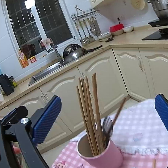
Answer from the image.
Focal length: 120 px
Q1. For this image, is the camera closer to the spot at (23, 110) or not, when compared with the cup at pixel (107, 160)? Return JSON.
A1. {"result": true}

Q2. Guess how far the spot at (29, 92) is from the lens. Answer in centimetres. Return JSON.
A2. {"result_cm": 105}

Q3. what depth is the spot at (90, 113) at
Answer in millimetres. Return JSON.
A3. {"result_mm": 255}

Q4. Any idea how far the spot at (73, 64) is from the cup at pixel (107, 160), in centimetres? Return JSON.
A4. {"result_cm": 98}

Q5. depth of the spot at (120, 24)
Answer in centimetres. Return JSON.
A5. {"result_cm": 151}

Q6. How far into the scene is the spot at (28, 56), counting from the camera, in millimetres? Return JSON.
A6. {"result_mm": 1563}

